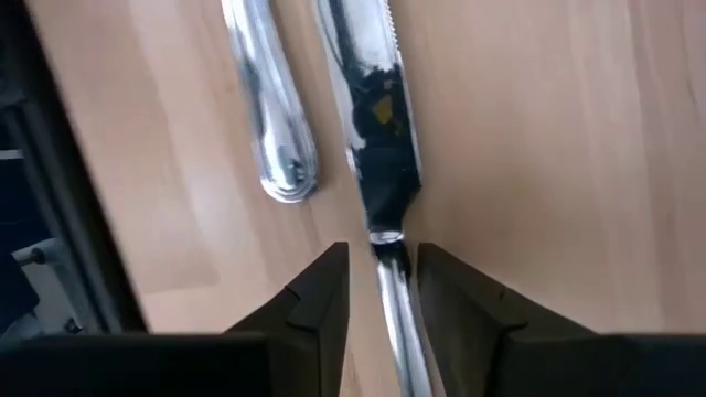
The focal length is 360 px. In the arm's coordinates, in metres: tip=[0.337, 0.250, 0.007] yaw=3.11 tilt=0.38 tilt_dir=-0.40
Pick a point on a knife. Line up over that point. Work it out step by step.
Knife: pixel (370, 143)
Going straight down, the gripper lands at: (386, 260)
Gap right in the image: about -0.004 m
Gap up in the image: about 0.035 m
Image right, in the arm's axes = (cos(yaw), sin(yaw)) = (cos(3.11), sin(3.11)) = (-1.000, 0.032)
Image up, in the arm's axes = (-sin(yaw), cos(yaw)) = (-0.032, -1.000)
Move = gap right * image right + gap up * image up = -0.004 * (-1.000, 0.032) + 0.035 * (-0.032, -1.000) = (0.003, -0.035) m
Goal = tip + move = (0.337, 0.250) + (0.003, -0.035) = (0.340, 0.215) m
Length of the move = sqrt(0.003^2 + (-0.035)^2) = 0.035 m
Lined up already (within 0.02 m)? 0.035 >= 0.02, so no
